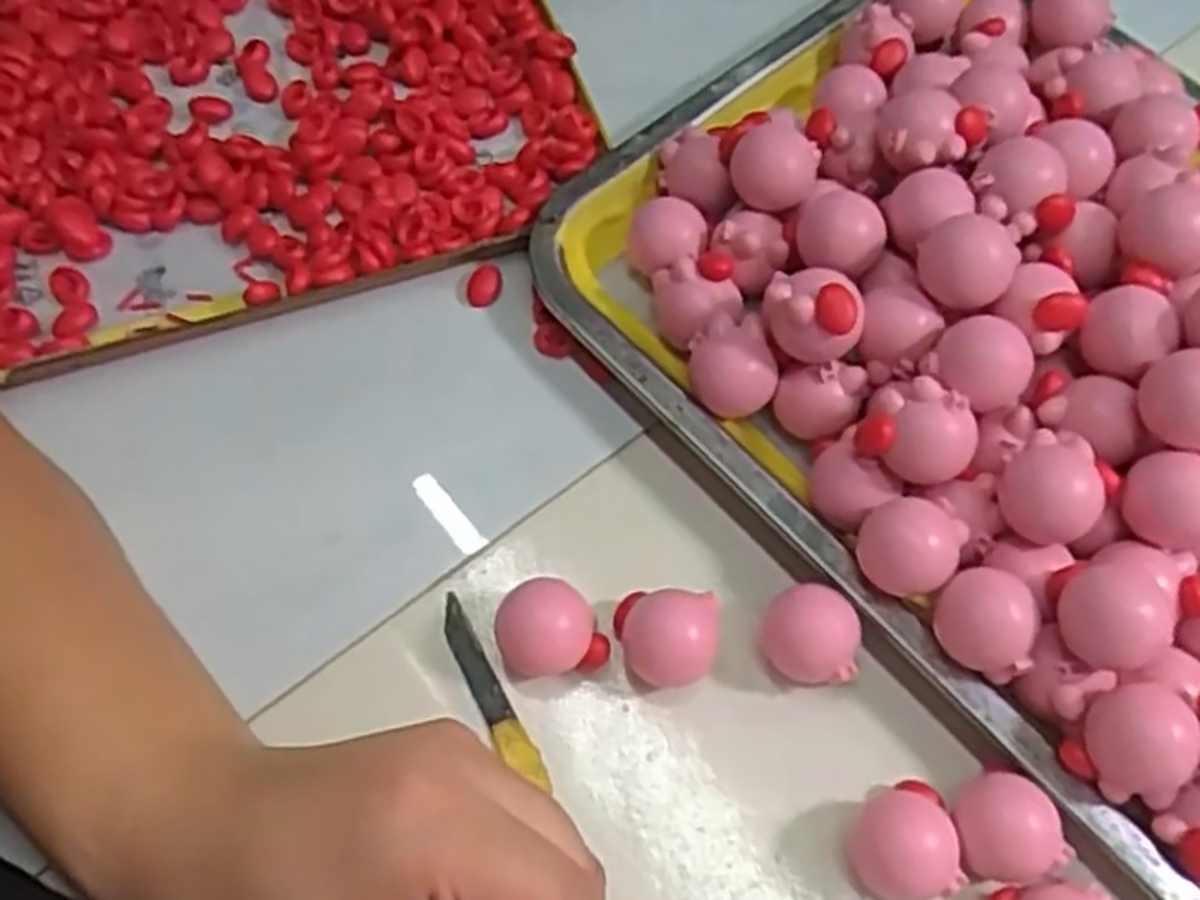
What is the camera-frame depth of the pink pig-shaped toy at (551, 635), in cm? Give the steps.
Edges: (543, 577), (543, 679)
True span across the view ≈ 3.1 cm
Apparent span = 679 − 577 = 102 px
Focal length ≈ 1020 px
Depth = focal length × true span / apparent span = 1020 × 3.1 / 102 = 31.0 cm
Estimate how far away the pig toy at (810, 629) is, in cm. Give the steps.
Edges: (810, 583), (810, 687)
True span across the view ≈ 3.2 cm
Apparent span = 687 − 583 = 104 px
Depth = focal length × true span / apparent span = 1020 × 3.2 / 104 = 31.4 cm
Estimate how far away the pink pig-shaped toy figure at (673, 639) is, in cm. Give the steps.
Edges: (615, 634), (720, 634)
True span across the view ≈ 3.2 cm
Apparent span = 720 − 615 = 105 px
Depth = focal length × true span / apparent span = 1020 × 3.2 / 105 = 31.1 cm
